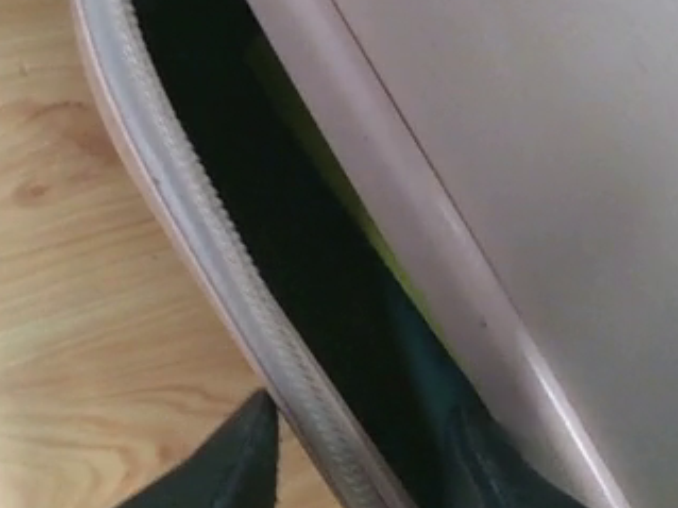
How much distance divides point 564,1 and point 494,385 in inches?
1.98

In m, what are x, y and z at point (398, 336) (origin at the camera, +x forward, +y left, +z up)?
(0.134, -0.009, -0.012)

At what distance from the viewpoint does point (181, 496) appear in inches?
3.95

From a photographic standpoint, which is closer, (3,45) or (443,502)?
(443,502)

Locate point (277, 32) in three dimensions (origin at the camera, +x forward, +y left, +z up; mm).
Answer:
(123, 8, 29)

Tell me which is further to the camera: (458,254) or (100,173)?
(100,173)

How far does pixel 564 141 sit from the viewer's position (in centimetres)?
10.2

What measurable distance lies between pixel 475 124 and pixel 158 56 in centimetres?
4.8

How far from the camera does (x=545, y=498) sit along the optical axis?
0.327 feet

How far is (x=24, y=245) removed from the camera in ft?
0.761

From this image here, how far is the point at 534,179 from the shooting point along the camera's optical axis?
107 millimetres

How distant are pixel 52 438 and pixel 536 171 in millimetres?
164

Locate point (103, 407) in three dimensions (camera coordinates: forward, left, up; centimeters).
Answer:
(23.2, 5.9, -3.9)

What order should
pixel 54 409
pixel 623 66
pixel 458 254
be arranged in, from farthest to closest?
pixel 54 409
pixel 458 254
pixel 623 66

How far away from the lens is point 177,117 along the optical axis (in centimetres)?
12.8

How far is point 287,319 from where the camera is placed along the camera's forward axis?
123mm

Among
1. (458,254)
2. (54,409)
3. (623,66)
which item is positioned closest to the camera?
(623,66)

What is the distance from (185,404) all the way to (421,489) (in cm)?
12.2

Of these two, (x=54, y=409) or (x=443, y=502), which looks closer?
(x=443, y=502)

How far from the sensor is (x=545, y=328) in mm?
115

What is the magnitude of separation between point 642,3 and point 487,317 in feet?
0.146

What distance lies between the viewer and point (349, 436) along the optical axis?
0.121 meters
